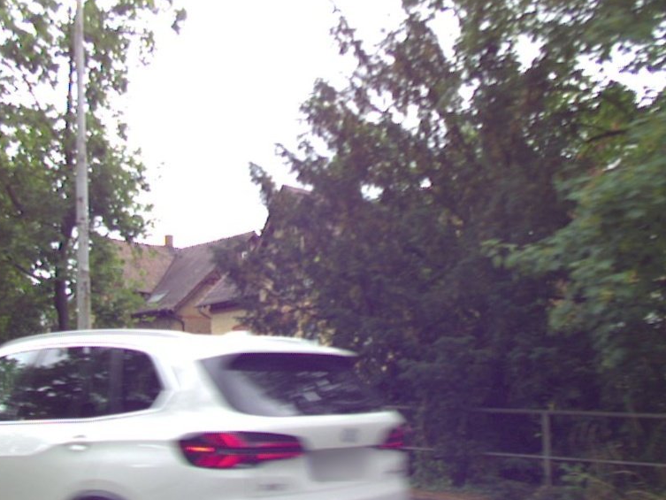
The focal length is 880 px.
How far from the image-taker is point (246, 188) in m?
12.5

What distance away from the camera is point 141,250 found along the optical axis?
64.5ft

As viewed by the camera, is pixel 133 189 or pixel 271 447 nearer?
pixel 271 447

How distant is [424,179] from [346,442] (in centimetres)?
799

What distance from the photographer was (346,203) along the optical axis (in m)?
10.1

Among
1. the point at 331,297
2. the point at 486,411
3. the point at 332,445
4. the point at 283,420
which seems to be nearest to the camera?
the point at 332,445

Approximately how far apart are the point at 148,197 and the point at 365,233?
953cm

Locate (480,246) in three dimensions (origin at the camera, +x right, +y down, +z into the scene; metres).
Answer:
(1.55, -0.03, 9.52)

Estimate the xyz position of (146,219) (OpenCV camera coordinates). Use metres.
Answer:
(-4.16, -0.67, 19.56)

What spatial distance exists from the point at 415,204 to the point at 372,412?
21.5ft

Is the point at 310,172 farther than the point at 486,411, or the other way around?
the point at 310,172

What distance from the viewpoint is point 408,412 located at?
3959 millimetres

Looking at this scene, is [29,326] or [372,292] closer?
[372,292]

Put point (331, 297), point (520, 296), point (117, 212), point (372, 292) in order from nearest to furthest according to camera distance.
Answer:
point (520, 296), point (331, 297), point (372, 292), point (117, 212)

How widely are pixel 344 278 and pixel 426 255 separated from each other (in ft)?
3.37

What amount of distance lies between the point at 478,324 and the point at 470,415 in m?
6.55

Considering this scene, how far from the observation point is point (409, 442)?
3851 mm

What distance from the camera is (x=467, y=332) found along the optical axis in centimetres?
1065

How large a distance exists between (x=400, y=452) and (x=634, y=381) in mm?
5383

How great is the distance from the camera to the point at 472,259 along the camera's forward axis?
9.36 metres

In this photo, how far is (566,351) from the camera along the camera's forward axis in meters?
9.35

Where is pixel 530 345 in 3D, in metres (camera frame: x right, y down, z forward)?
(2.01, 0.96, 9.14)

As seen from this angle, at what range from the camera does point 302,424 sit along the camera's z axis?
4035mm
